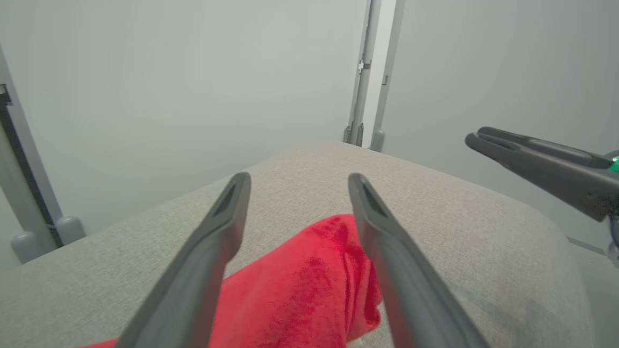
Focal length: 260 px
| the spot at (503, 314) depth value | 246mm |
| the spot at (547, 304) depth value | 260mm |
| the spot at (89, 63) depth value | 440mm |
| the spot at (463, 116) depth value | 910mm |
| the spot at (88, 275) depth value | 232mm |
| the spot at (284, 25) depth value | 726mm |
